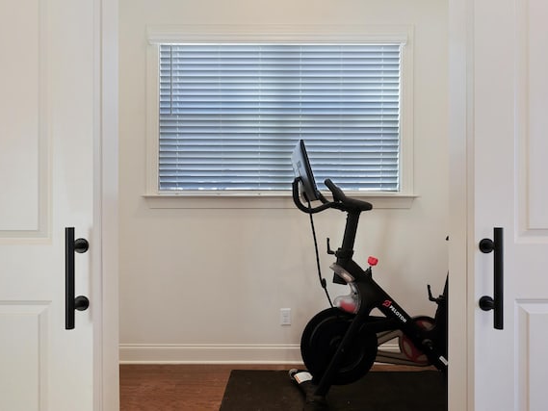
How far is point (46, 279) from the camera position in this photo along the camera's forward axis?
100cm

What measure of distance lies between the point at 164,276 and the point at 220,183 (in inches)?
30.9

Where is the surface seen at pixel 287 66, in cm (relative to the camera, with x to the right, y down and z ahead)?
(10, -100, 228)

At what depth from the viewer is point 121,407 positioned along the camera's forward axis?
72.0 inches

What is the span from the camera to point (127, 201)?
2.32m

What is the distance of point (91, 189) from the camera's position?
1007 mm

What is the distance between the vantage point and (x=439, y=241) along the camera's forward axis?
226 centimetres

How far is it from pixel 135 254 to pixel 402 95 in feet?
7.33

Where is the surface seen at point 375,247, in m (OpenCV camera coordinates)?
(0.73, 0.31, 2.26)

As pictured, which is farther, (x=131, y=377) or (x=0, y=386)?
(x=131, y=377)

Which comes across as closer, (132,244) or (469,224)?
(469,224)

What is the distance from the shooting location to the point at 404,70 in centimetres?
223

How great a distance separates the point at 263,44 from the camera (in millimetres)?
2259

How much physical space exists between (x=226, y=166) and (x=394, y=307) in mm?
1444

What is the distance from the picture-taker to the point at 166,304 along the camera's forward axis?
231 centimetres

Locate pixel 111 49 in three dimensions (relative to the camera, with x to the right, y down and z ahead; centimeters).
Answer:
(-54, -52, 107)

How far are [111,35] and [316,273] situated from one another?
5.96ft

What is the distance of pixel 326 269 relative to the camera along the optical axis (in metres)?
2.28

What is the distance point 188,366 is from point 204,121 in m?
1.75

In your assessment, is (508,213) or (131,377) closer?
(508,213)

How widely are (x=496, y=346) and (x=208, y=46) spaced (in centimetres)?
236
